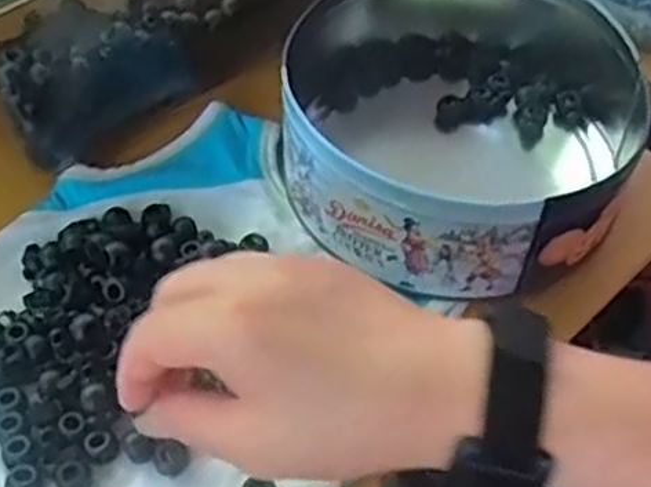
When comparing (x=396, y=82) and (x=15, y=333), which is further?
(x=396, y=82)

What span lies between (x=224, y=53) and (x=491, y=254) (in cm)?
20.8

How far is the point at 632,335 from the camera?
0.712 m

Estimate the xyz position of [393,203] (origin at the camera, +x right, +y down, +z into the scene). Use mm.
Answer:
(32, -19, 421)

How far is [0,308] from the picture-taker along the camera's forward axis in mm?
457

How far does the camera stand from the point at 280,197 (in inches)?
19.75

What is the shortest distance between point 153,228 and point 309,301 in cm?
18.2

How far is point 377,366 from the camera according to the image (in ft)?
1.022

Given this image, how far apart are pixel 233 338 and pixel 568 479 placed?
12.7 centimetres

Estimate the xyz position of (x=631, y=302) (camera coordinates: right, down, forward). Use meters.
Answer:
(0.244, 0.047, 0.719)

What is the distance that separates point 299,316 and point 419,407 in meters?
0.052

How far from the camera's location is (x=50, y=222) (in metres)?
0.484

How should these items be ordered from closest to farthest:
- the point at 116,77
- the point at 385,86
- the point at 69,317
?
the point at 69,317
the point at 116,77
the point at 385,86

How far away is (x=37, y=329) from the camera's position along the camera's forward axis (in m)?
0.438

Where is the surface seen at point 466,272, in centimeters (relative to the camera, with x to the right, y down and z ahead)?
(6.9, 1.4, 44.3)

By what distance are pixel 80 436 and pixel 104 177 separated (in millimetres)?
157

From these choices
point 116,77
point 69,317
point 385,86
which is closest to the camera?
point 69,317

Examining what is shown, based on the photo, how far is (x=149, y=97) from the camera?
0.520 meters

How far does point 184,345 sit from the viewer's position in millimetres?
326

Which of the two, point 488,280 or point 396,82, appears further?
point 396,82

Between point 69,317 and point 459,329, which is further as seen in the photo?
point 69,317

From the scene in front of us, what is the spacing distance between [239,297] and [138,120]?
0.237m

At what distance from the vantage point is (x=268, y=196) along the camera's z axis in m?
0.502
